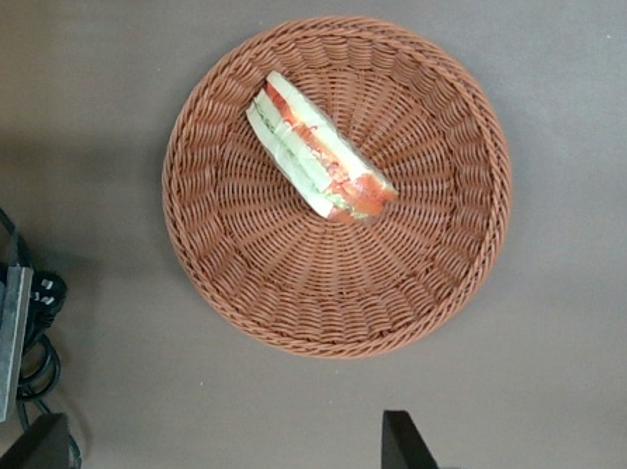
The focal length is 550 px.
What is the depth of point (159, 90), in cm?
50.6
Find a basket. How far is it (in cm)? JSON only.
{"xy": [318, 288], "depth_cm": 51.8}
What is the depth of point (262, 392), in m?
0.553
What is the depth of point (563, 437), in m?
0.540
